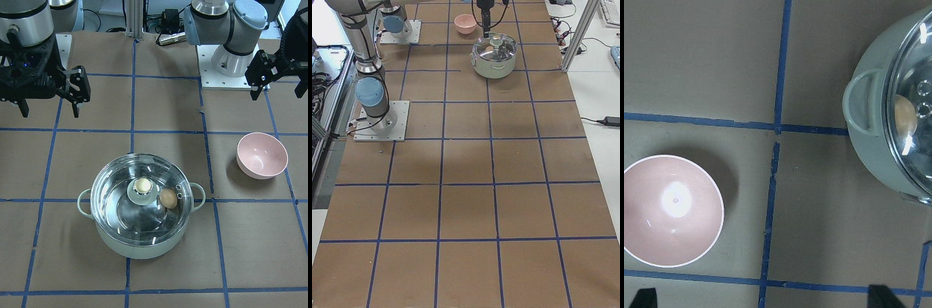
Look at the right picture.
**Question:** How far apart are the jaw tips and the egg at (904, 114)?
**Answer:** 343 mm

